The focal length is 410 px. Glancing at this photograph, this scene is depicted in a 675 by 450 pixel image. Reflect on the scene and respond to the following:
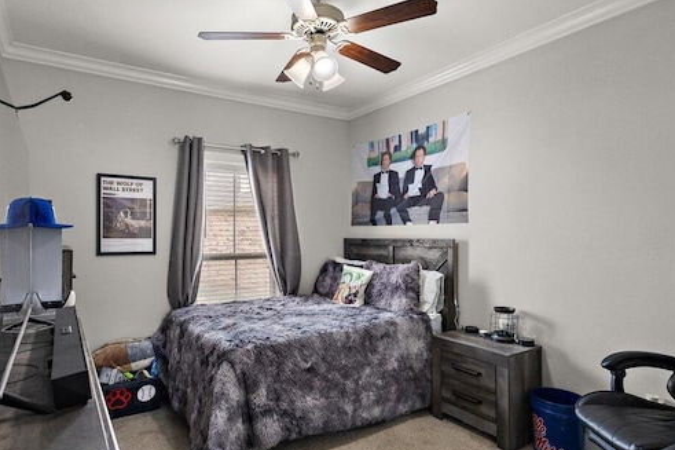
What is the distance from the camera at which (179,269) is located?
3515 mm

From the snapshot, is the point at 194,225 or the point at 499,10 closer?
the point at 499,10

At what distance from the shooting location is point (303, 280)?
4.39 m

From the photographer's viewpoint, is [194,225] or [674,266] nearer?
[674,266]

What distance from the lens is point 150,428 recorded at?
274cm

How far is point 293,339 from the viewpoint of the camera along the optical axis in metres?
2.64

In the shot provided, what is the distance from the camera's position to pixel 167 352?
10.4ft

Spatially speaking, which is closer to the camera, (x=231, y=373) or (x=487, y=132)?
(x=231, y=373)

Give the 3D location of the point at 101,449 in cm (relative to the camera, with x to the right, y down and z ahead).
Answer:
(-41, 39, 67)

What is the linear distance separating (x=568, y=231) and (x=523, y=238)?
31 centimetres

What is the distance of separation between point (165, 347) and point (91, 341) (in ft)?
1.95

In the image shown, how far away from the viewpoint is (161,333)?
3357 millimetres

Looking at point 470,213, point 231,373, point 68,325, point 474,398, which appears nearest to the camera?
point 68,325

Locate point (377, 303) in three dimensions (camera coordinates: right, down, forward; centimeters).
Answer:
(33, 68, 358)

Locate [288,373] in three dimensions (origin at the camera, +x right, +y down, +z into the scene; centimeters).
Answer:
(-31, 92, 251)

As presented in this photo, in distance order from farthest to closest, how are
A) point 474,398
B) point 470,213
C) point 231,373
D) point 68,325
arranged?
point 470,213
point 474,398
point 231,373
point 68,325

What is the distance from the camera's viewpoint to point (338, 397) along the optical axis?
2.72m

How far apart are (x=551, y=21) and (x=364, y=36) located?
121cm

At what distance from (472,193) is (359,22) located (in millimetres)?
1776

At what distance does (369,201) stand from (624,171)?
7.44 ft

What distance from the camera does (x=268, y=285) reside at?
4.19 metres

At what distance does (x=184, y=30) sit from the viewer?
2.77 meters

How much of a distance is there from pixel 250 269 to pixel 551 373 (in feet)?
8.77
